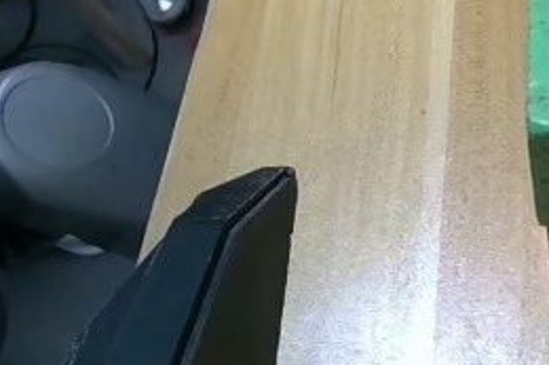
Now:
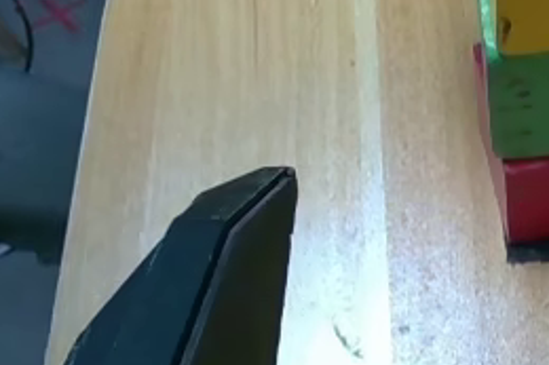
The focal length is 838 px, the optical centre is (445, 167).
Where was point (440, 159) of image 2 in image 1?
[498, 216]
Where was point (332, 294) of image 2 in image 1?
[378, 341]
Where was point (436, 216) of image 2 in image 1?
[487, 273]
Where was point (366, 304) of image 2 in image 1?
[410, 355]
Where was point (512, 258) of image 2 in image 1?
out of view
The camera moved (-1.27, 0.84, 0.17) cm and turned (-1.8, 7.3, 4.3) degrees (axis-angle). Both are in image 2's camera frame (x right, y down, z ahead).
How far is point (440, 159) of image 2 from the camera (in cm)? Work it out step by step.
Same point in image 1: (498, 216)
Lens distortion: small
With the camera's turn undone = (498, 216) rotated by (1.8, -7.3, -4.3) degrees = (394, 190)
Shift in x = 394 − 440 = -46 px
Pixels from centre = 394 − 445 = -51 px
Depth = (focal length × move right − pixels from centre × move ahead) / shift = (838 × (-1.27) − (-51) × 0.17) / (-46) = (-1064.26 − (-8.67)) / (-46) = -1055.59 / (-46) = 22.9 cm
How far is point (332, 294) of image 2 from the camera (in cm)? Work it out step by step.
Same point in image 1: (378, 341)
Lens distortion: small
With the camera's turn undone = (378, 341) rotated by (1.8, -7.3, -4.3) degrees = (282, 325)
Shift in x = 282 − 332 = -50 px
Pixels from centre = 282 − 445 = -163 px
Depth = (focal length × move right − pixels from centre × move ahead) / shift = (838 × (-1.27) − (-163) × 0.17) / (-50) = (-1064.26 − (-27.71)) / (-50) = -1036.55 / (-50) = 20.7 cm
